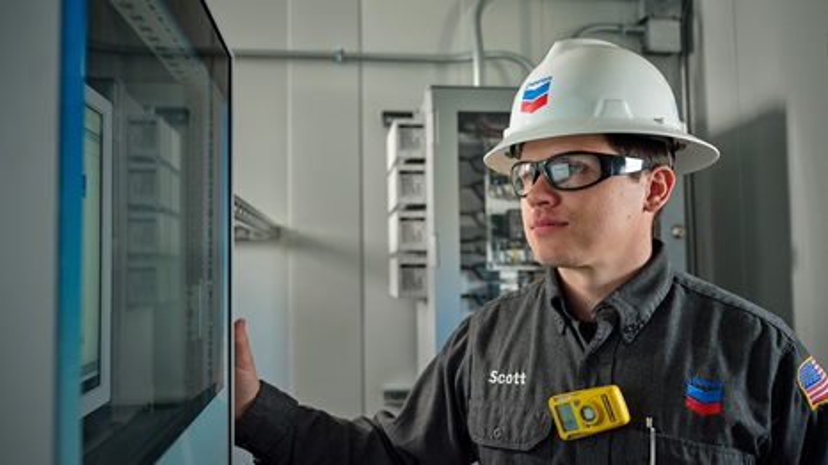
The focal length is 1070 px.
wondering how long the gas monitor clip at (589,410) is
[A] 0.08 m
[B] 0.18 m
A
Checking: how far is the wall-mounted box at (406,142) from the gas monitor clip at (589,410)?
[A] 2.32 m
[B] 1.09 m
B
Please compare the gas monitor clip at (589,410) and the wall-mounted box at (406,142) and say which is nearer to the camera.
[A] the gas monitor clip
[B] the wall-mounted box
A
